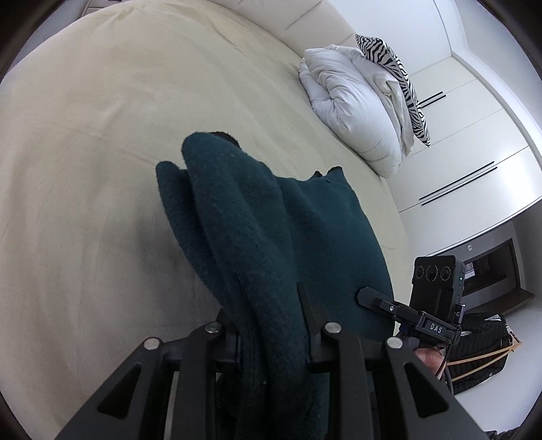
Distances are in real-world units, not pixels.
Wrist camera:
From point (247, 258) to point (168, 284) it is 96 mm.
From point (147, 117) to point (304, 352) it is 251 mm.
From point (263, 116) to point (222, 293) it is 363 mm.
